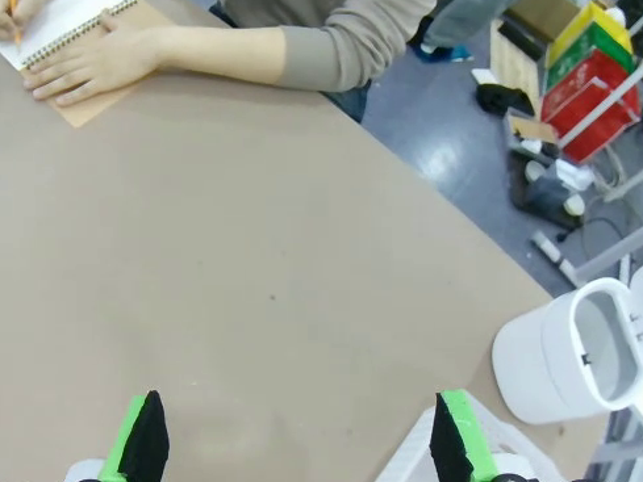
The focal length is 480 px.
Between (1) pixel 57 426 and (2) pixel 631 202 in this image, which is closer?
(1) pixel 57 426

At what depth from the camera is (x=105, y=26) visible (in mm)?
559

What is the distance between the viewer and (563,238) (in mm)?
1838

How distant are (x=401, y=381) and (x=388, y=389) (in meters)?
0.017

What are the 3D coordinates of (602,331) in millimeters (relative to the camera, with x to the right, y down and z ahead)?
(331, 102, 488)

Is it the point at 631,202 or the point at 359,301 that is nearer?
the point at 359,301

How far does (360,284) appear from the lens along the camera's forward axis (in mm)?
514

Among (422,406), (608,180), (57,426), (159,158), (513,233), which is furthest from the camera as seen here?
(608,180)

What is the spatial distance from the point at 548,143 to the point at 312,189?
174.0cm

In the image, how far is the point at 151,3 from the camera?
0.605m

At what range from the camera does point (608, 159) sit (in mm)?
2184

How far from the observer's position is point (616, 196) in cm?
197.3

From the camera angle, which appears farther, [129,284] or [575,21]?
[575,21]

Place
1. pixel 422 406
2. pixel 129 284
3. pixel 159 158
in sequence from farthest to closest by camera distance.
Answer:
pixel 159 158, pixel 422 406, pixel 129 284

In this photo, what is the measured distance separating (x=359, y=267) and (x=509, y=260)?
0.695 feet

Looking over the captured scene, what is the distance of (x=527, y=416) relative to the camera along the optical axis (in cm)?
48.3

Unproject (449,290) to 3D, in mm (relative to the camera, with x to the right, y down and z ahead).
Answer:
(149, 57, 542)

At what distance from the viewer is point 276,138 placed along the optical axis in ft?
1.842

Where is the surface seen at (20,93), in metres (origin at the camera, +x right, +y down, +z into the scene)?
(-0.371, -0.189, 0.494)

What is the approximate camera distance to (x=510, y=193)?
6.088 feet

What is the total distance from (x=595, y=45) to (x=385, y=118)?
1.139 m

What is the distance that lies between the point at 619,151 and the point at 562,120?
2.028 ft

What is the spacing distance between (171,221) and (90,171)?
4.42 inches
